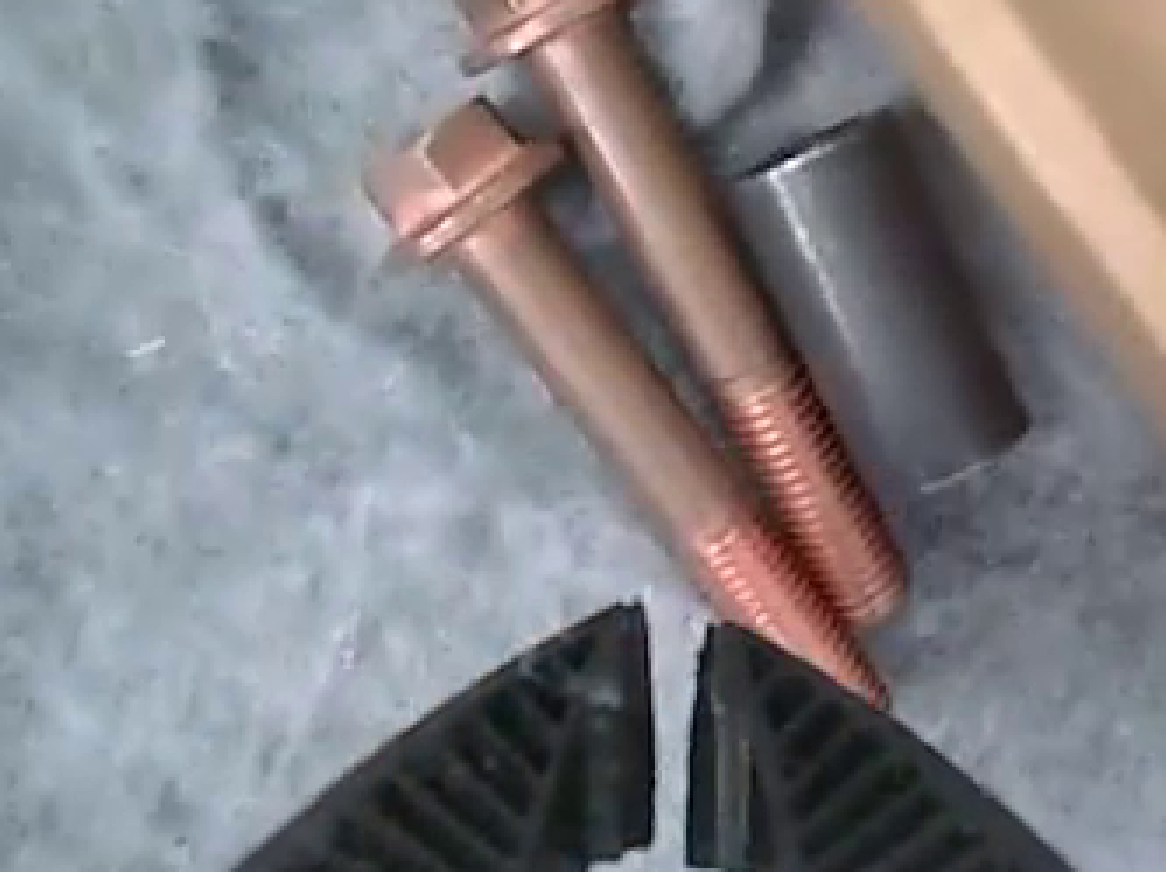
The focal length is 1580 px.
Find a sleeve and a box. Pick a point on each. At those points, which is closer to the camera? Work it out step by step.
Sleeve: pixel (880, 320), depth: about 15.2 cm
Box: pixel (1055, 124), depth: about 12.1 cm
Depths: 12.1 < 15.2
Closer to the camera: box
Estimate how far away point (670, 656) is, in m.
0.170
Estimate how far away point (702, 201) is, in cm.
15.4
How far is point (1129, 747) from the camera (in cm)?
17.7
